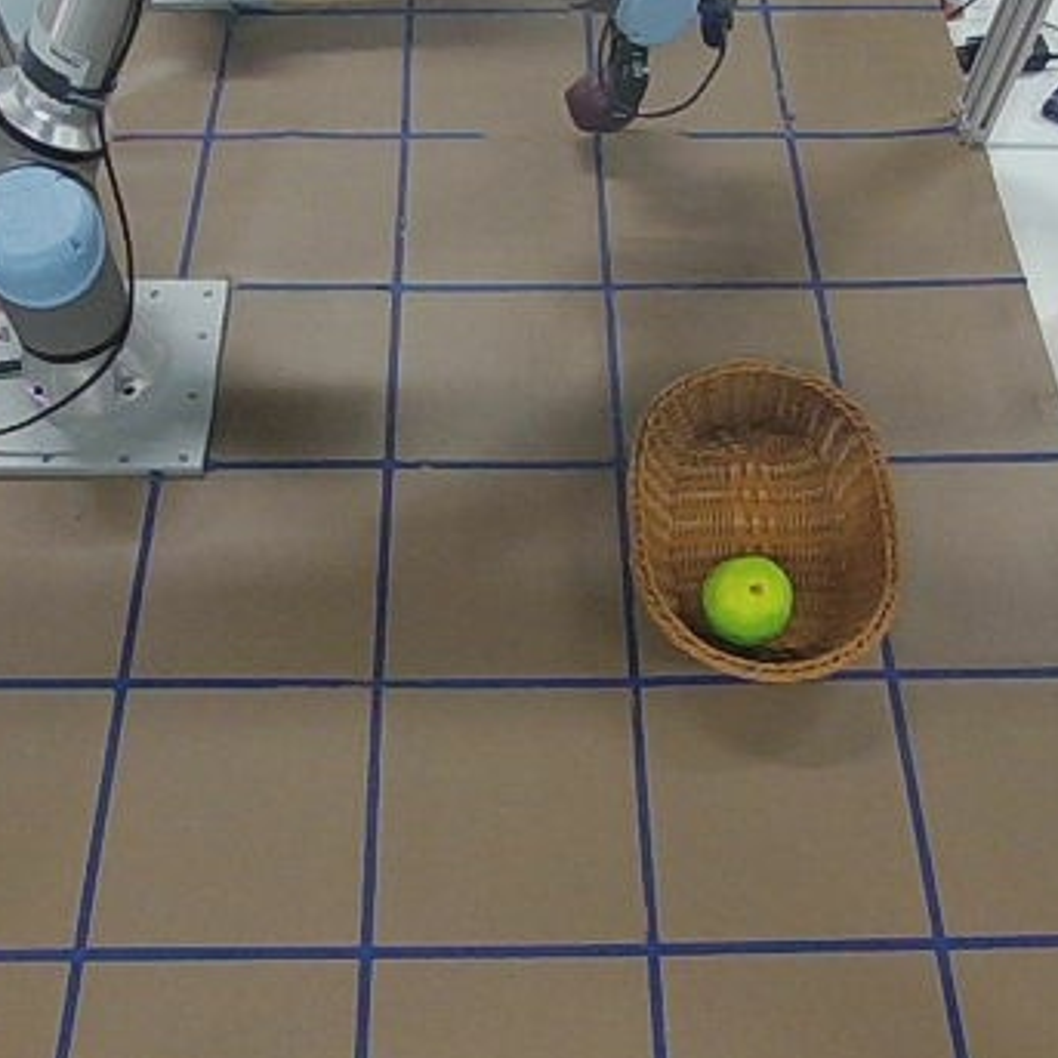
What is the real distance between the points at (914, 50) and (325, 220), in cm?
80.9
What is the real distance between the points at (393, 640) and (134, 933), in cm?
33.6
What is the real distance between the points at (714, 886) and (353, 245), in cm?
81.3
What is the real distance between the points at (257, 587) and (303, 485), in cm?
12.1
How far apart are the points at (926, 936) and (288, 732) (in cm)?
57.7
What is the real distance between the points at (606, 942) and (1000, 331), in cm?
79.3
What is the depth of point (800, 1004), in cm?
92.3
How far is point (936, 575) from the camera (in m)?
1.113
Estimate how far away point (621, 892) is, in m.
0.967
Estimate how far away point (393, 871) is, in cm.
97.9
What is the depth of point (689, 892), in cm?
96.8
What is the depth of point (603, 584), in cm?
111.3
